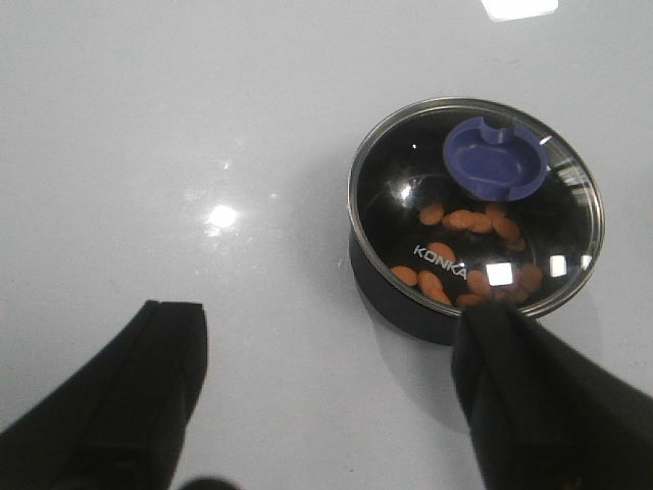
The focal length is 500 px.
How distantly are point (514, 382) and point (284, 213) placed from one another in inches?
14.13

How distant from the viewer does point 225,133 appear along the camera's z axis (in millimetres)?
478

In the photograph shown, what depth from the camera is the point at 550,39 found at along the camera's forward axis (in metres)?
0.55

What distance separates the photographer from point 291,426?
0.36m

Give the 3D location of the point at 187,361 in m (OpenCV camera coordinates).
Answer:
(-0.026, 0.026, 0.095)

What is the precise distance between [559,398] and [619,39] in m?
0.59

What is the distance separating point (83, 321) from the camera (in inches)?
15.44

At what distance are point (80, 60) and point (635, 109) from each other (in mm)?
561

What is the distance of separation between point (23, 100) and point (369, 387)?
0.42 meters

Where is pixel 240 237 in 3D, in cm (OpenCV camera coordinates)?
(-7.4, 1.3, 42.8)

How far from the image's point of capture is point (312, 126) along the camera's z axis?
19.05 inches

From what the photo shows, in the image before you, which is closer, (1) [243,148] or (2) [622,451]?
(2) [622,451]

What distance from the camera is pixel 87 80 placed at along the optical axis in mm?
501

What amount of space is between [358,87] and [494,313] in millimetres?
429

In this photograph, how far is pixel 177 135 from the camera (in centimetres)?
47.5

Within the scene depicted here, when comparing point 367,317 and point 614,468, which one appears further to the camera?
point 367,317

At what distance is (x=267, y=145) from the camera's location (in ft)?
1.55

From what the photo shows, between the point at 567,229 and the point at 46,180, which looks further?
the point at 46,180

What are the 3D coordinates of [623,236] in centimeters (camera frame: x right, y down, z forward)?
(25.7, 1.2, 43.8)

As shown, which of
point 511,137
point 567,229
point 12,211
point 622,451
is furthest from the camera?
point 12,211

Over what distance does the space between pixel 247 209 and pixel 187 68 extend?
177mm

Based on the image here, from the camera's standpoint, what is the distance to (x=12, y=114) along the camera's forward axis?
18.86 inches

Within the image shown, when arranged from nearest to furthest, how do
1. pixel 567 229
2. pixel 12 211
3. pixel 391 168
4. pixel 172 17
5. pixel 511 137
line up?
1. pixel 511 137
2. pixel 567 229
3. pixel 391 168
4. pixel 12 211
5. pixel 172 17
